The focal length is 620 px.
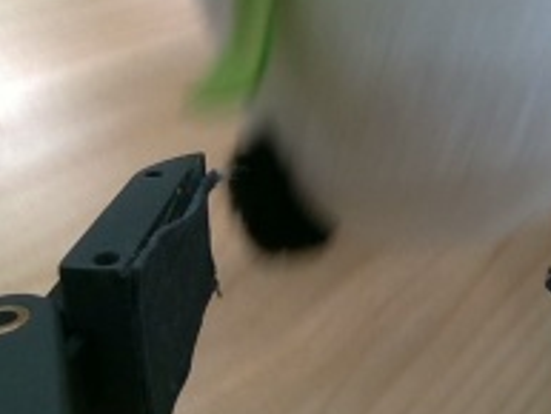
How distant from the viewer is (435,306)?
0.220m

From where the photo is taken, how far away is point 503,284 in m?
0.228

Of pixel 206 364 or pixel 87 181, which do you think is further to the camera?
pixel 87 181

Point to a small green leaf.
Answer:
(249, 7)

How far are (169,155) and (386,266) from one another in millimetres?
103

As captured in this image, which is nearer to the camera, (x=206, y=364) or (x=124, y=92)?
(x=206, y=364)

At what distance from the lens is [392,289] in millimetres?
223

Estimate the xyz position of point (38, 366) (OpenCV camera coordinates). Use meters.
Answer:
(-0.024, 0.016, 0.066)

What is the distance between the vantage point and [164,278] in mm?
82

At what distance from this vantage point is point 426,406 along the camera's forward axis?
19.2 cm

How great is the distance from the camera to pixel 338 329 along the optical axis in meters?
0.210

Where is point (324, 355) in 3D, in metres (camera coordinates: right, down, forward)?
(0.016, 0.048, 0.203)

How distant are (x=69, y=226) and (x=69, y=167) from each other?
0.033 m

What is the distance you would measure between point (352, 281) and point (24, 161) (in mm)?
140

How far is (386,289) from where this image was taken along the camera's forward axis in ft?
0.731

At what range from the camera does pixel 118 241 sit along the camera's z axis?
79 millimetres

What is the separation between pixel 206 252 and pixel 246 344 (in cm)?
11.0

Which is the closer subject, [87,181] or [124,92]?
[87,181]
